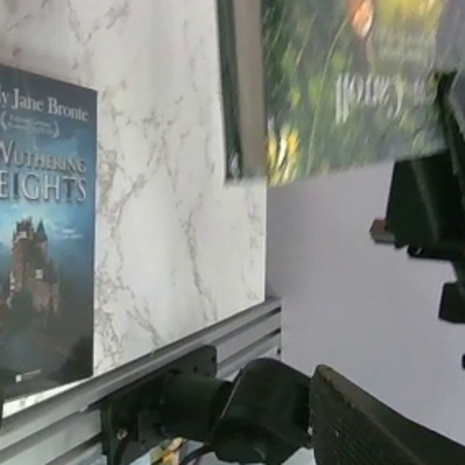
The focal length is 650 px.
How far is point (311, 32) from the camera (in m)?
0.147
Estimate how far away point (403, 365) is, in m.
0.814
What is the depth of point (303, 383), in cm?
55.6
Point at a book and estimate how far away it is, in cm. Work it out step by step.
Position in the image: (23, 138)
Edge pixels: (4, 66), (4, 396)
Size in the image = 396 - 66 = 330 px
True size ~ 21.1 cm
Distance = focal length * true size / size in the image = 650 * 21.1 / 330 = 41.6 cm
